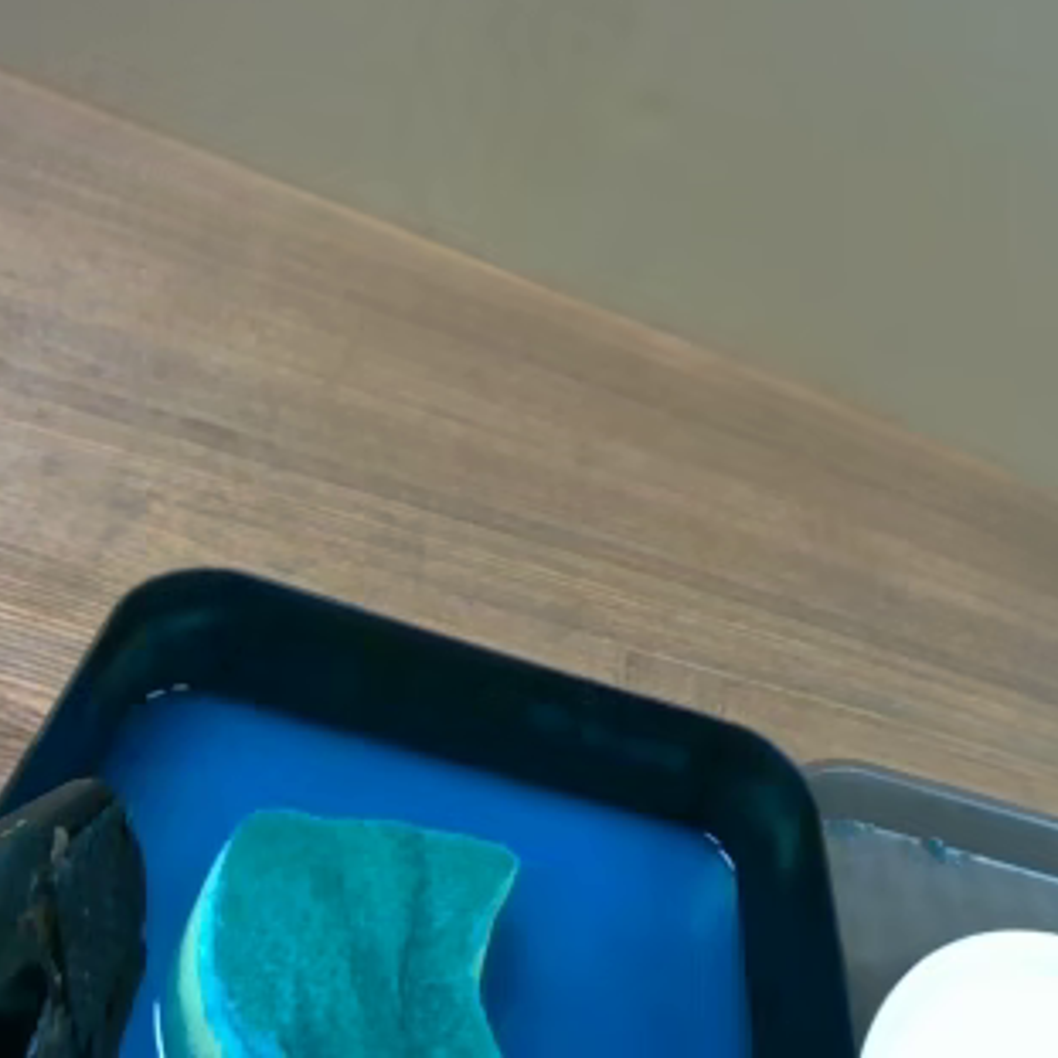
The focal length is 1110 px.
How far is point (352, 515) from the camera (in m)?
0.384
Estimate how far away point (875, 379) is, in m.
0.650
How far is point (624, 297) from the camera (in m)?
0.616
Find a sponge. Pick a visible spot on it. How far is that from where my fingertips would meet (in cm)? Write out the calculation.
Where the fingertips would meet: pixel (681, 839), depth: about 9.5 cm
Sponge: pixel (338, 927), depth: about 22.7 cm
Forward = object depth - fingertip depth = 22.7 - 9.5 = 13.2 cm
Right of the fingertips: about -7.2 cm
Down from the fingertips: about 6.5 cm
Distance = sqrt(forward^2 + right^2 + down^2) = sqrt(13.2^2 + (-7.2)^2 + 6.5^2) = 16.4 cm
